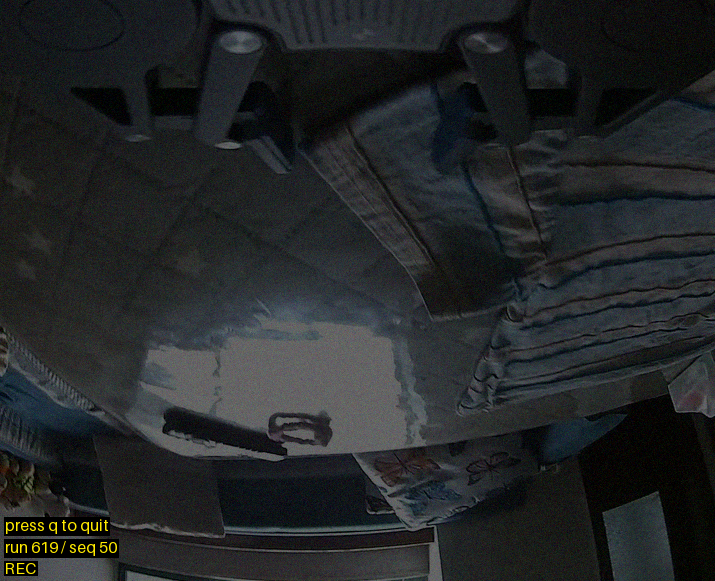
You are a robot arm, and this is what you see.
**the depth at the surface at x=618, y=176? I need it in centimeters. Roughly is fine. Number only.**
18

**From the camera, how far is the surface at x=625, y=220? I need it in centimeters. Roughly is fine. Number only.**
21

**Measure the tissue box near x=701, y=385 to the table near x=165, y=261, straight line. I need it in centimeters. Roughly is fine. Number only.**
67

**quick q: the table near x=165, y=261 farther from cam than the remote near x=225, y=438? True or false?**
false

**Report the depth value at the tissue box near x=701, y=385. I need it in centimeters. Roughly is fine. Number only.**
44

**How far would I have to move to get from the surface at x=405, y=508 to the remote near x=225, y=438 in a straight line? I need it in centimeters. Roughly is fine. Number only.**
134

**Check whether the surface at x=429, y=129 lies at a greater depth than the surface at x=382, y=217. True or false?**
false

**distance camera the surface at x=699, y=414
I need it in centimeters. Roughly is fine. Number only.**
187

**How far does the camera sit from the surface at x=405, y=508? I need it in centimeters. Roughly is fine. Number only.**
155

